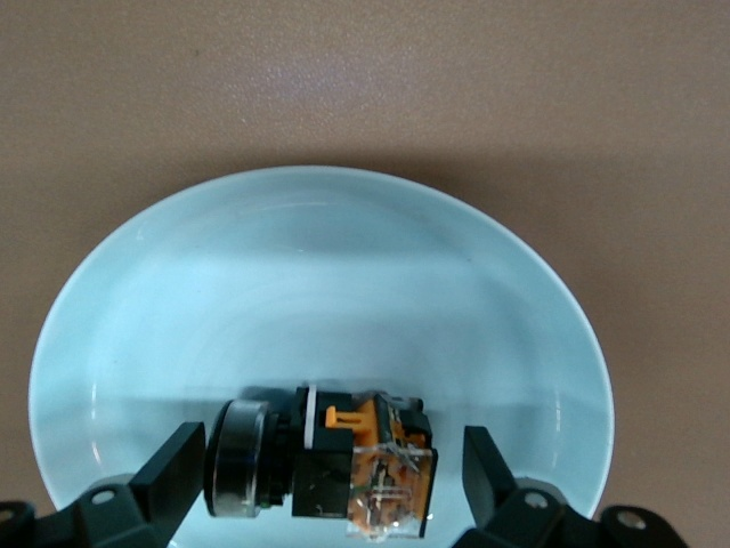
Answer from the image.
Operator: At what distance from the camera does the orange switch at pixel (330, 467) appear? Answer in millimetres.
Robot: 127 mm.
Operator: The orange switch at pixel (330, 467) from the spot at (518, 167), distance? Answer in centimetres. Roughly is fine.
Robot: roughly 10 cm
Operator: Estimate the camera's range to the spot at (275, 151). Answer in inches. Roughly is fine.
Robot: Depth: 5 in.
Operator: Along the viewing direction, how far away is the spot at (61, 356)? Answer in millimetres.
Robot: Approximately 135 mm.
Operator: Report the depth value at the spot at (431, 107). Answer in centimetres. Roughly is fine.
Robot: Its depth is about 13 cm.
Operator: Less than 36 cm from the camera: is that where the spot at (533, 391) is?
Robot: yes
